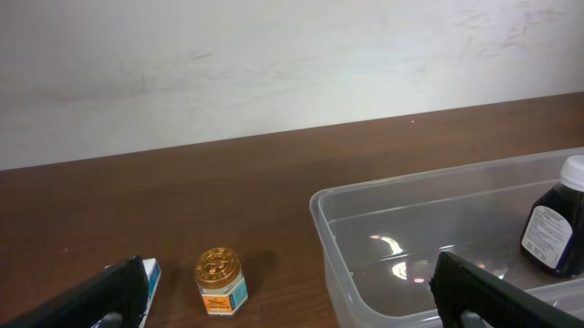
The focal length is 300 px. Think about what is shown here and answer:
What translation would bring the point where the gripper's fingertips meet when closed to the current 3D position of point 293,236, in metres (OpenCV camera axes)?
(0.001, 0.052, 0.259)

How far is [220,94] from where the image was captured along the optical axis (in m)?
0.575

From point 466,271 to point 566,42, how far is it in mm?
873

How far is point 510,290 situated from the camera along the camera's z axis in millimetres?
67

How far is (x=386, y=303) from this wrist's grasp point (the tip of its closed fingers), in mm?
214

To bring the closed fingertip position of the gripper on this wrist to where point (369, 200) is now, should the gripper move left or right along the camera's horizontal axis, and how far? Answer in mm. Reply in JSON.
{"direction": "right", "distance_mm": 70}

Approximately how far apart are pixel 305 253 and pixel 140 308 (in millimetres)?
252

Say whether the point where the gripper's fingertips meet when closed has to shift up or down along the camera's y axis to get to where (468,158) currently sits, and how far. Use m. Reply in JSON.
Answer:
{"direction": "up", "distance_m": 0.043}

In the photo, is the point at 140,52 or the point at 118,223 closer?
the point at 118,223

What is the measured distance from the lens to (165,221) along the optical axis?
0.393 m

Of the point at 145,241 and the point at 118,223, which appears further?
the point at 118,223

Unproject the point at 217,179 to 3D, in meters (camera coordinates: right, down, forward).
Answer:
(-0.122, 0.024, 0.479)

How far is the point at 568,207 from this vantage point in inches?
9.94

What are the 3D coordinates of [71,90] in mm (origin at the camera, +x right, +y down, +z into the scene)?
(-395, -133, 523)

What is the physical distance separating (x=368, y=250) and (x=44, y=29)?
0.597m

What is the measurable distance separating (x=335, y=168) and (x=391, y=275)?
0.222 metres

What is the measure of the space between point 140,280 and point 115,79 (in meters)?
0.549

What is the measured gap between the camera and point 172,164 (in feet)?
1.763

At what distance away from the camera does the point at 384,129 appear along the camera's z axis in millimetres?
613

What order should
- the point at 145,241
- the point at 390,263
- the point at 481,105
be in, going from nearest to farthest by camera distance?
1. the point at 390,263
2. the point at 145,241
3. the point at 481,105

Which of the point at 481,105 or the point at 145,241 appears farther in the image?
the point at 481,105

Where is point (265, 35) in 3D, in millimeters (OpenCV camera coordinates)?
(-50, -237, 543)

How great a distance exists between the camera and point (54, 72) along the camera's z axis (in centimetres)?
50.6

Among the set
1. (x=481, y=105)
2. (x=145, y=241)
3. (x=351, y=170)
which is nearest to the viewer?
(x=145, y=241)

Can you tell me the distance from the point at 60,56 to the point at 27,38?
47 millimetres

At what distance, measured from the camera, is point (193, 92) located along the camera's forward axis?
22.21 inches

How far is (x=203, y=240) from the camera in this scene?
1.176 ft
